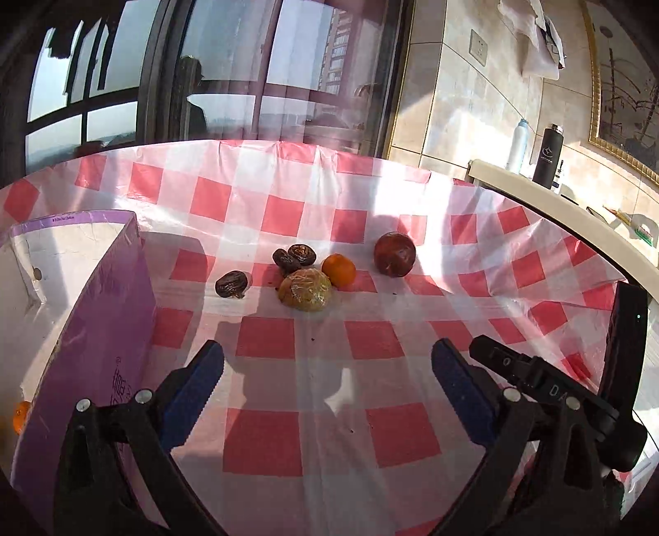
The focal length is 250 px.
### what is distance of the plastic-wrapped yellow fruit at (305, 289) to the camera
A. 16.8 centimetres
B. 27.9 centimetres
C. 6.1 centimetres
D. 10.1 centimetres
B

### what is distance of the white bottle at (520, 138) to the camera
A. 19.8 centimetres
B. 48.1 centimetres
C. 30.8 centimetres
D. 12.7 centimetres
B

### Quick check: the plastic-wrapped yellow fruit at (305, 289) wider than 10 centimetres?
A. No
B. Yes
A

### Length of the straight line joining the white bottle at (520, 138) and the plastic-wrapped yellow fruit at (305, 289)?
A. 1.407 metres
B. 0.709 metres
B

